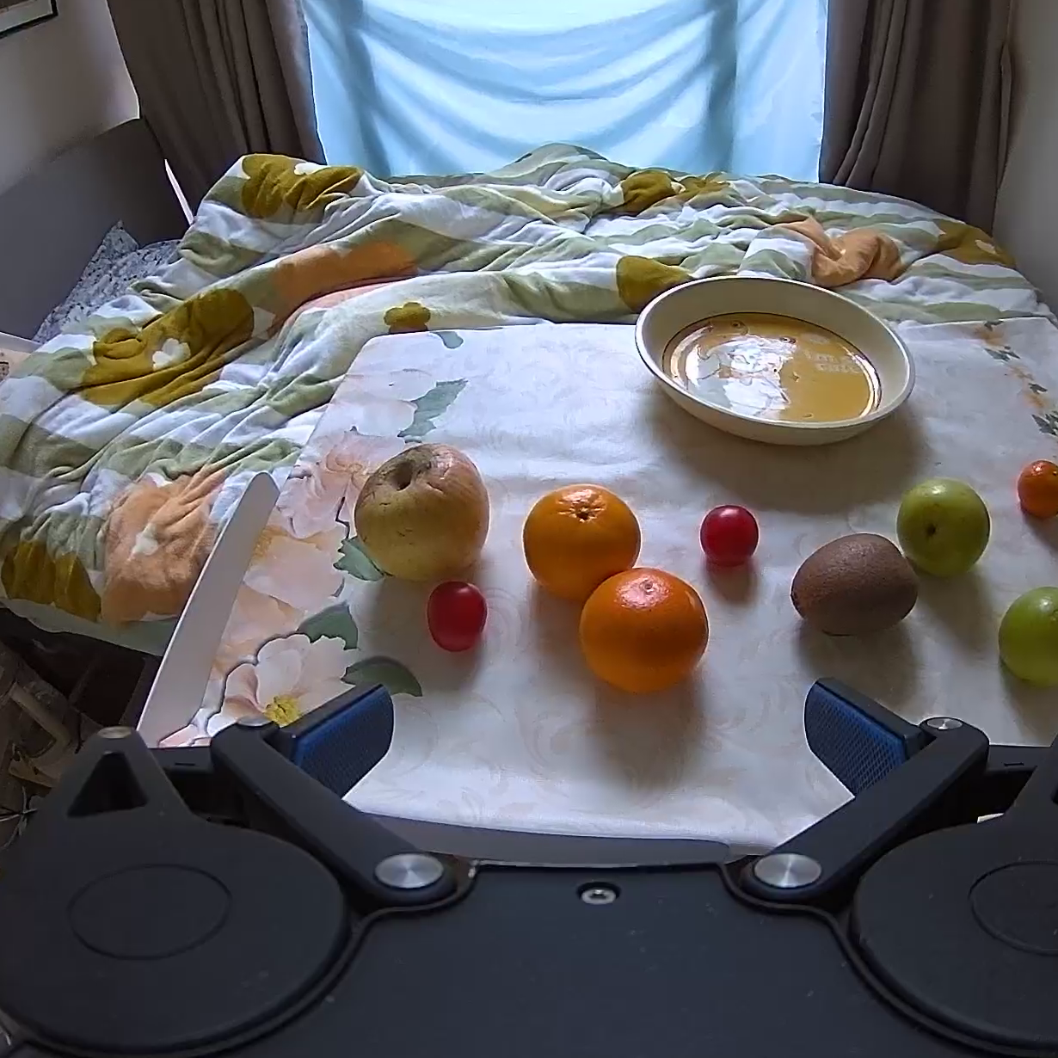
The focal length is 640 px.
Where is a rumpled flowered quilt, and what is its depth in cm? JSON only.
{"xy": [340, 241], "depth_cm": 89.5}
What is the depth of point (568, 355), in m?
0.474
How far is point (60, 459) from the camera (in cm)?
67.9
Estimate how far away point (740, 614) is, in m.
0.318
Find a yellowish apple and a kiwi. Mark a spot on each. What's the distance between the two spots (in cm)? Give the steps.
Yellowish apple: pixel (421, 523), depth ≈ 29.9 cm
Kiwi: pixel (854, 583), depth ≈ 28.5 cm
Gap across the image ≈ 20.6 cm
Depth gap = 29.9 − 28.5 = 1.4 cm
Straight-line distance = √(gap across the image² + depth gap²) = √(20.6² + 1.4²) = 20.6 cm
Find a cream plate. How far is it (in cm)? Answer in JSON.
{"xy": [899, 353], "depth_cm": 41.6}
